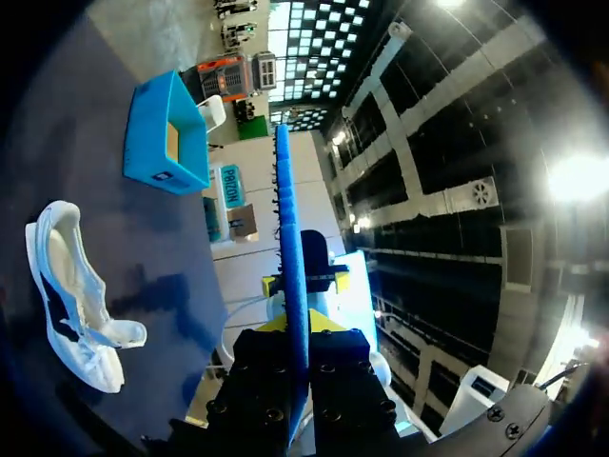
Seen from the camera, which is farther off, the point at column 170, row 102 or the point at column 256, row 252?
the point at column 256, row 252

Quick one: depth of the point at column 161, row 228? (Unit: metres)
0.52 m

Depth reading at the point at column 402, row 191? (Unit: metres)
4.80 m

How far apart, point to point, are the point at column 170, row 102 and the point at column 231, row 294? (Unit: metres)
2.11 m

What's the distance to the point at column 231, row 294 from the camera position? (Unit: metres)
2.19 m

